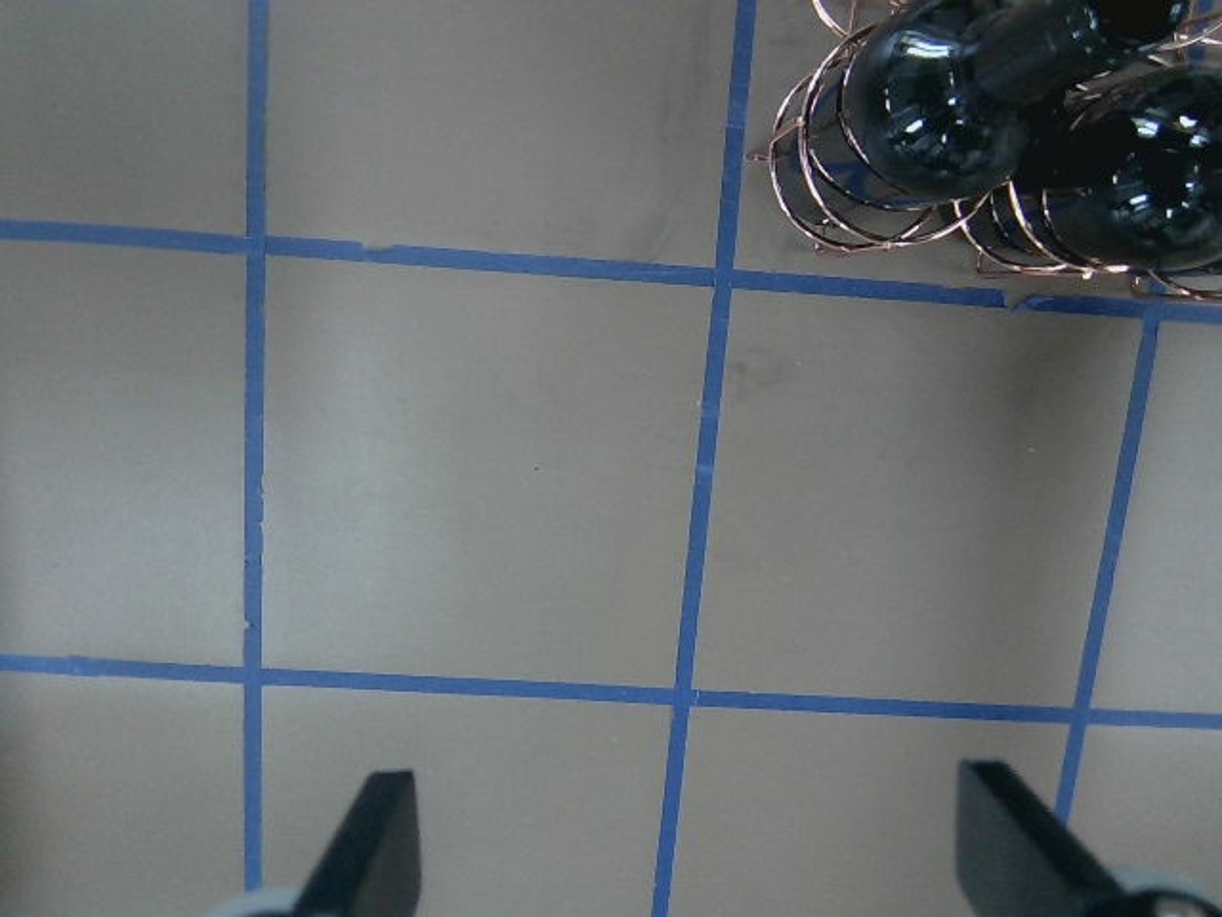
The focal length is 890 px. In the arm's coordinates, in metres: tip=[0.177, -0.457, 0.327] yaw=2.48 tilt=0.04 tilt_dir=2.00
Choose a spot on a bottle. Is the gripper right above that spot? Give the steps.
Bottle: pixel (927, 106)
Spot straight below the gripper: (614, 484)
Offset right in the picture ~ 0.100 m
Offset up in the picture ~ 0.153 m
Picture right, in the arm's axes = (cos(yaw), sin(yaw)) = (cos(2.48), sin(2.48)) = (-0.789, 0.614)
Picture up, in the arm's axes = (-sin(yaw), cos(yaw)) = (-0.614, -0.789)
Move = offset right * picture right + offset up * picture up = 0.100 * (-0.789, 0.614) + 0.153 * (-0.614, -0.789) = (-0.173, -0.059) m
New position = tip + move = (0.177, -0.457) + (-0.173, -0.059) = (0.004, -0.516) m
Length of the move = sqrt((-0.173)**2 + (-0.059)**2) = 0.183 m
Lined up (within 0.02 m)? 0.183 >= 0.02, so no
